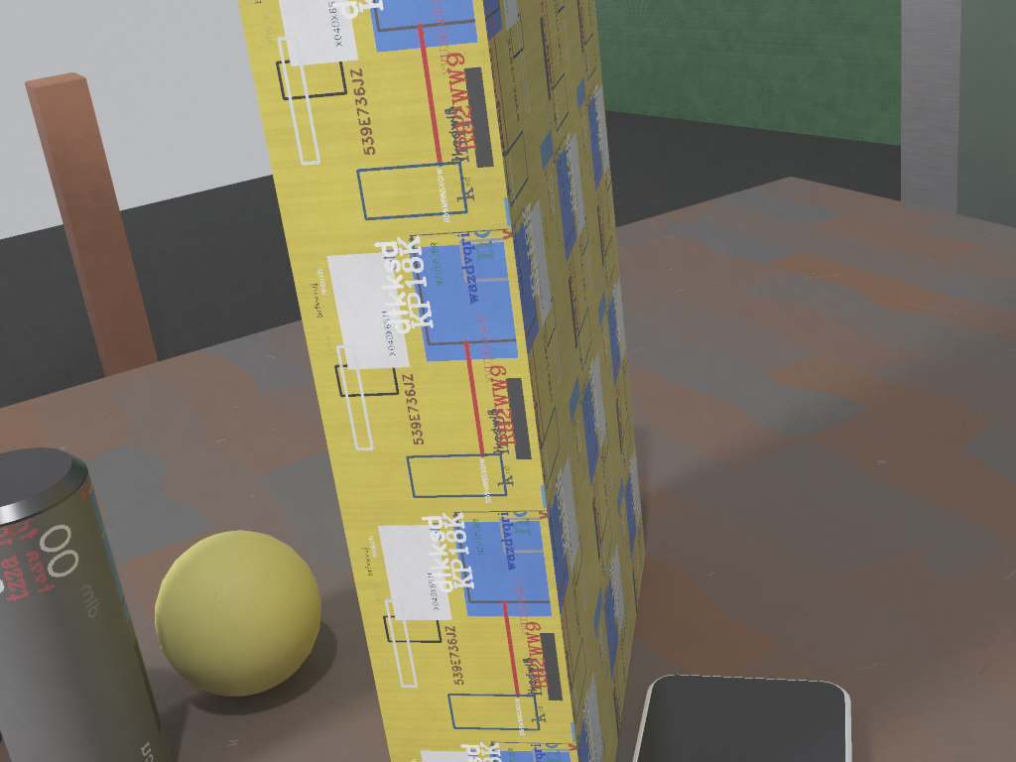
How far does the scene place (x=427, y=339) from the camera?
0.32m

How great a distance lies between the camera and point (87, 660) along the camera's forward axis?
42.1cm

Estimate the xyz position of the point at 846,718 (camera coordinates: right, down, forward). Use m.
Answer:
(0.121, 0.121, 0.442)

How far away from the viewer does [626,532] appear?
50.5cm

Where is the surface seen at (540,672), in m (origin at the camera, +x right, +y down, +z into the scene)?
(0.009, 0.084, 0.358)

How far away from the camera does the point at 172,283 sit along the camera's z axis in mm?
3777

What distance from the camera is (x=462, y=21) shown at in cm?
28.5

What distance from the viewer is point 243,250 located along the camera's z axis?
4013 mm

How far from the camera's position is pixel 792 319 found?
2.665ft

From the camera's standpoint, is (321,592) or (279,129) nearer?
(279,129)

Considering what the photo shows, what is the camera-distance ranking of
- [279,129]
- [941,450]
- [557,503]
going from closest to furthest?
[279,129] → [557,503] → [941,450]

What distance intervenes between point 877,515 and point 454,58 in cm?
37.1

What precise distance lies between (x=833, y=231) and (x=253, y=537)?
2.019 feet

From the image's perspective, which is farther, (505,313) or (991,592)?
(991,592)

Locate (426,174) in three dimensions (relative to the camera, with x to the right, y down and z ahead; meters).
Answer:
(-0.020, -0.050, 0.302)

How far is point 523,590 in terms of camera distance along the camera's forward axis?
13.67 inches

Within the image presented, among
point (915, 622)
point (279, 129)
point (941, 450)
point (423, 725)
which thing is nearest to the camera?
point (279, 129)

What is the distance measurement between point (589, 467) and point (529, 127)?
0.13 m

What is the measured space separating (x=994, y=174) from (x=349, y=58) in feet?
6.34

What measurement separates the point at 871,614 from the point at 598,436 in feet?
0.52

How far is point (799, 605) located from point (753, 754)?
4.10 inches

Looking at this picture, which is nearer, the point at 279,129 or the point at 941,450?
the point at 279,129

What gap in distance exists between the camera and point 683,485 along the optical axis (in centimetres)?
62.8
